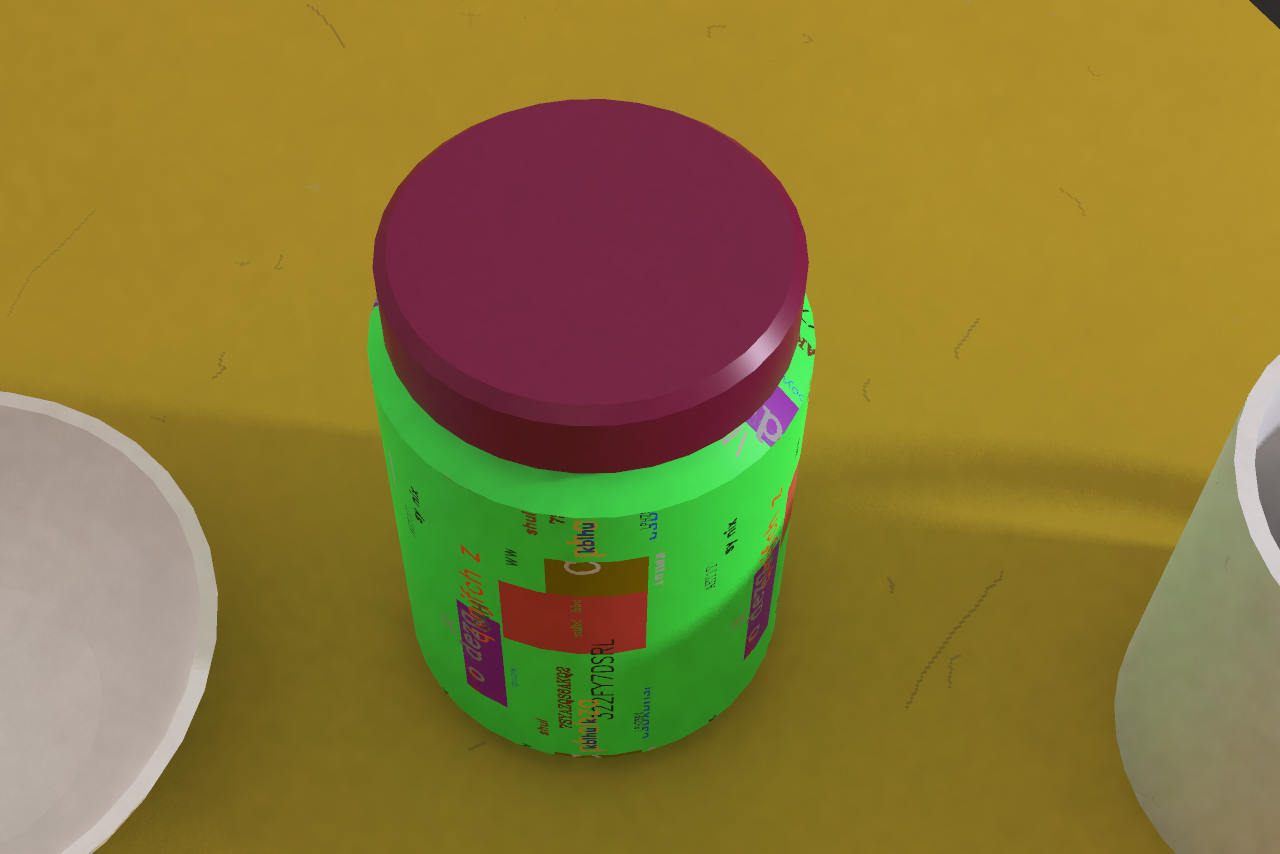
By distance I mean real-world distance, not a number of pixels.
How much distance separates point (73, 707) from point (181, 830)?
3.1 centimetres

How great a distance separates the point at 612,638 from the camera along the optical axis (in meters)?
0.276

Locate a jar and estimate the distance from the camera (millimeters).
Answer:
(592,417), 236 millimeters

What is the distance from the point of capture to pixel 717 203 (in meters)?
0.257

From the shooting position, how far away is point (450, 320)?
0.799 ft

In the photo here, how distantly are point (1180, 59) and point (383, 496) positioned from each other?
0.723 ft

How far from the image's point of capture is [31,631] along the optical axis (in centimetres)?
32.5

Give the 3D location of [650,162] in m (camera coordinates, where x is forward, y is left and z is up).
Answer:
(0.262, -0.002, 0.039)

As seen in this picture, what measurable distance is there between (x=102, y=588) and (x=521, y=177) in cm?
12.3

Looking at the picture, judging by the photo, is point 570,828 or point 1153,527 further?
point 1153,527

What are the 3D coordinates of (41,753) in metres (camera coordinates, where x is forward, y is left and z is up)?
(0.311, 0.104, -0.057)

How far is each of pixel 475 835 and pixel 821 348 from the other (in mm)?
127

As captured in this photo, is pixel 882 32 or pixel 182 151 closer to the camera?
pixel 182 151

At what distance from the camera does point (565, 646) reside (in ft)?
0.914

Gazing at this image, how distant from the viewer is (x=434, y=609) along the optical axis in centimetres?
29.3

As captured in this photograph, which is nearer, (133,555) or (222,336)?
(133,555)

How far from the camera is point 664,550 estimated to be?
259 mm

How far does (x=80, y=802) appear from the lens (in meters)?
0.302
